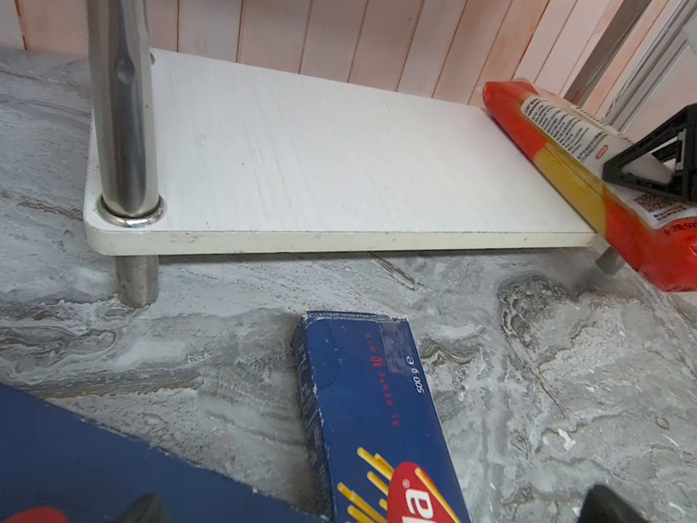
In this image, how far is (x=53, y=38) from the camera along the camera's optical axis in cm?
44.4

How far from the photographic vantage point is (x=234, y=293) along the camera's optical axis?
11.33 inches

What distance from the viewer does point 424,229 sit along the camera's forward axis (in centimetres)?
28.6

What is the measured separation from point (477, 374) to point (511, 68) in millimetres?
538

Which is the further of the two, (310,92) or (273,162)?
(310,92)

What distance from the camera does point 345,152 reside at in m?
0.33

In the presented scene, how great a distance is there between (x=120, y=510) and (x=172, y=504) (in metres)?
0.01

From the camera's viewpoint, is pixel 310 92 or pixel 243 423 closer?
pixel 243 423

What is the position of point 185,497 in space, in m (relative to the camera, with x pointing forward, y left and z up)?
(0.138, 0.053, -0.071)

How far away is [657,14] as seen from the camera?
688 millimetres

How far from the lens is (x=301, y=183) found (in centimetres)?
28.1

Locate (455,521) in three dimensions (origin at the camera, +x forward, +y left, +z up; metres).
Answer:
(0.186, -0.049, -0.110)

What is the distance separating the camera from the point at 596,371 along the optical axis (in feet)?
1.11

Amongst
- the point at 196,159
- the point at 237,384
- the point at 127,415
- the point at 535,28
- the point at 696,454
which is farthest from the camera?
the point at 535,28

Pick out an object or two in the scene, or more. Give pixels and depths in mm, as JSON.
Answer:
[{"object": "wide box", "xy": [43, 437], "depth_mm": 141}]

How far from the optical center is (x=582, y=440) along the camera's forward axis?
0.29 metres

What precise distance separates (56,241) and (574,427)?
36.7cm

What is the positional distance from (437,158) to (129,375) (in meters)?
0.27
